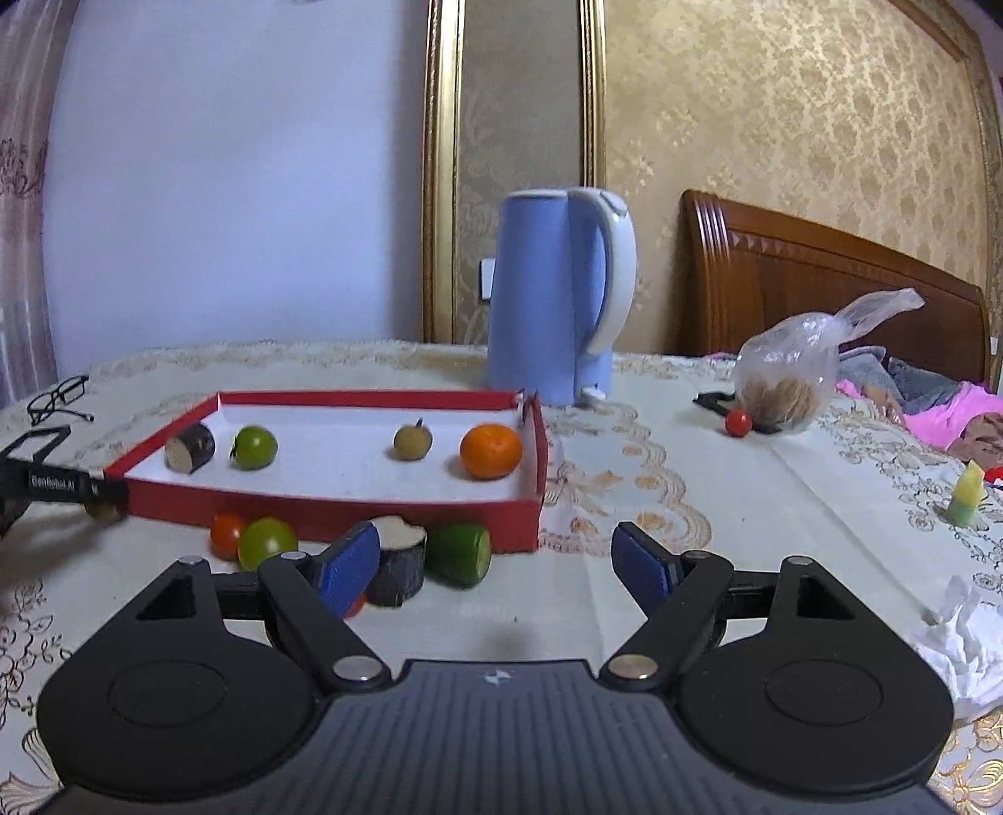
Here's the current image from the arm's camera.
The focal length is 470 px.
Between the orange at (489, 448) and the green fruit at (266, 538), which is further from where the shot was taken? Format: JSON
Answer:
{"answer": "orange"}
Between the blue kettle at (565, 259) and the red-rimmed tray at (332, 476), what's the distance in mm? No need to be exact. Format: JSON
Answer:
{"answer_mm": 312}
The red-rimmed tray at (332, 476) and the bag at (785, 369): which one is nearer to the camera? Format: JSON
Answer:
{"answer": "red-rimmed tray"}
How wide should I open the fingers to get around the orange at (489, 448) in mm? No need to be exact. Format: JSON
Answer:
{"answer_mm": 45}
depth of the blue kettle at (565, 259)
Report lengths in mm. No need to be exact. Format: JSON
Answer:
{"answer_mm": 463}
